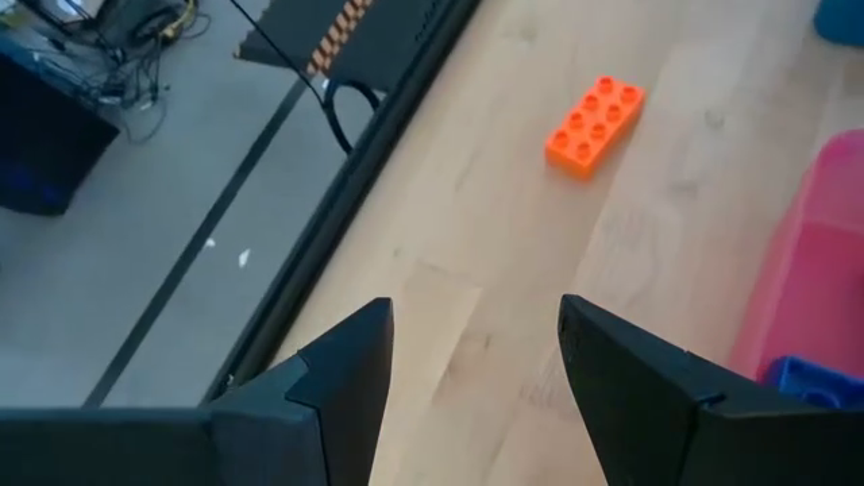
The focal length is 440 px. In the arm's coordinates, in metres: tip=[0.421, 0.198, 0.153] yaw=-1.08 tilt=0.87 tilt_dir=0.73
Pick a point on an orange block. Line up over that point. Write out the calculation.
Orange block: pixel (596, 124)
Spot straight below the gripper: (531, 407)
Offset right in the image ≈ 0.059 m
Offset up in the image ≈ 0.162 m
Image right, in the arm's axes = (cos(yaw), sin(yaw)) = (cos(-1.08), sin(-1.08)) = (0.471, -0.882)
Image up, in the arm's axes = (-sin(yaw), cos(yaw)) = (0.882, 0.471)
Move = offset right × image right + offset up × image up = 0.059 × (0.471, -0.882) + 0.162 × (0.882, 0.471) = (0.171, 0.024) m
New position = tip + move = (0.421, 0.198) + (0.171, 0.024) = (0.592, 0.222) m
Length of the move = √(0.171² + 0.024²) = 0.173 m
Lined up already (within 0.02 m)? 0.173 ≥ 0.02, so no
